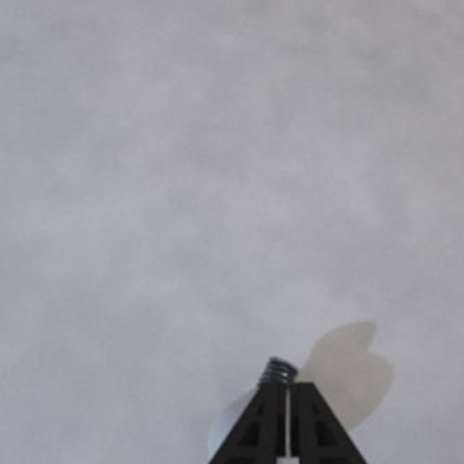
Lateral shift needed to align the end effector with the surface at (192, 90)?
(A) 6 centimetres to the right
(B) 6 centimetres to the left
(B)
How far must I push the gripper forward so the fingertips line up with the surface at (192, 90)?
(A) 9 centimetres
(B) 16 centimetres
(B)
